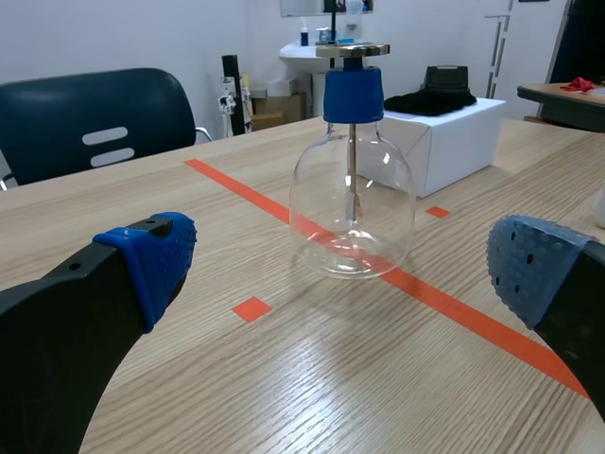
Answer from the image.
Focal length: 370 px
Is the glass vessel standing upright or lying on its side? The glass vessel is standing upright.
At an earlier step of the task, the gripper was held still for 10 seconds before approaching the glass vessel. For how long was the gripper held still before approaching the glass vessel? 10 seconds
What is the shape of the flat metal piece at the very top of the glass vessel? A flat round disc
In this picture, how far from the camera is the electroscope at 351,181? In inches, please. 9.4 inches.
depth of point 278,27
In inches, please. 97.2 inches.
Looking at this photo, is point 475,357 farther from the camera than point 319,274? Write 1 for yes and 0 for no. 0
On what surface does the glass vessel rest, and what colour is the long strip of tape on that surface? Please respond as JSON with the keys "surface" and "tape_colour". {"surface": "wood-grain table", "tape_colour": "orange-red"}
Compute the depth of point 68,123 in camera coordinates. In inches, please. 29.5 inches.
